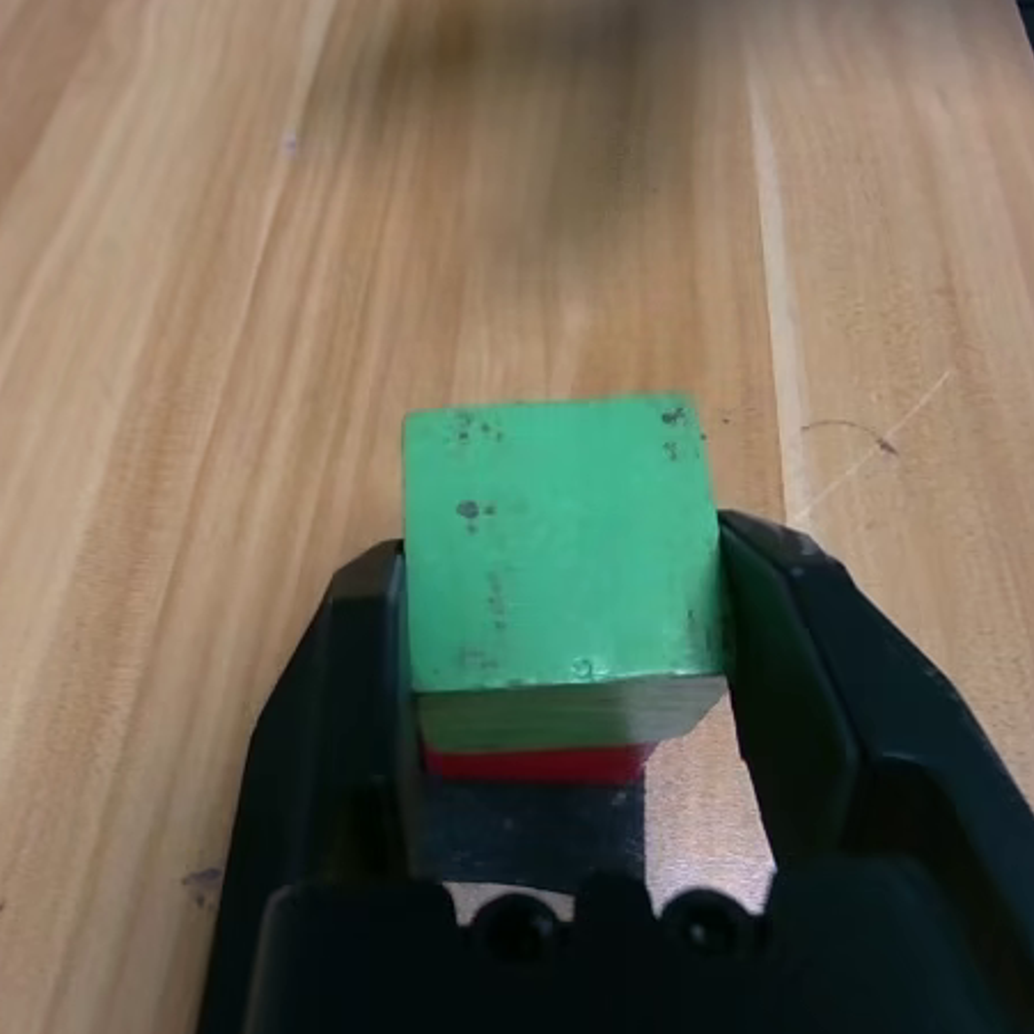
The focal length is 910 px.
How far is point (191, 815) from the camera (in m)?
0.17
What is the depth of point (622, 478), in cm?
11.5
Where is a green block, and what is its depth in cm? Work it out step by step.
Position in the image: (562, 519)
Opposite edges: (408, 584), (719, 565)
Size in the image = √((719 - 408)² + (584 - 565)²) = 312 px
Actual size ≈ 3.8 cm
Depth = focal length · actual size / size in the image = 910 · 3.8 / 312 = 11.1 cm
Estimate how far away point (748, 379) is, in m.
0.22
